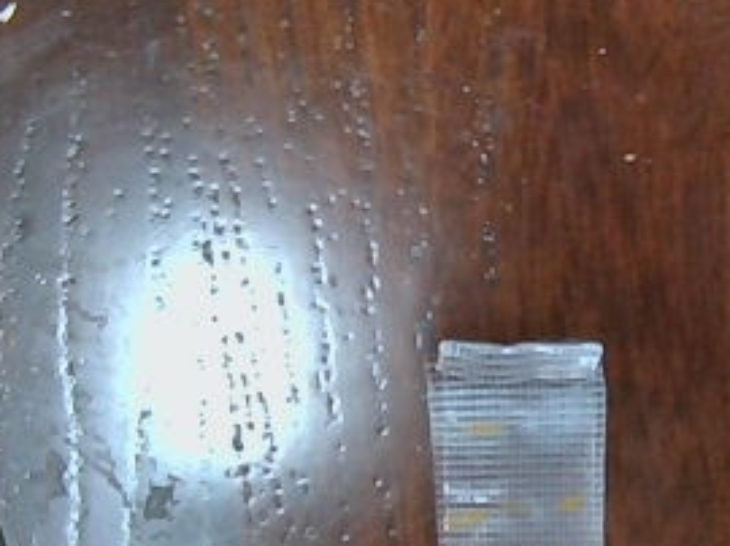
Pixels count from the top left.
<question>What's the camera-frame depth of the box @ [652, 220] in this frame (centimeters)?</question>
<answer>22.6 centimetres</answer>
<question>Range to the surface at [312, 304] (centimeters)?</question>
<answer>23.7 centimetres</answer>
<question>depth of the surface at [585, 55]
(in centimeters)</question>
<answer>22.4 centimetres</answer>
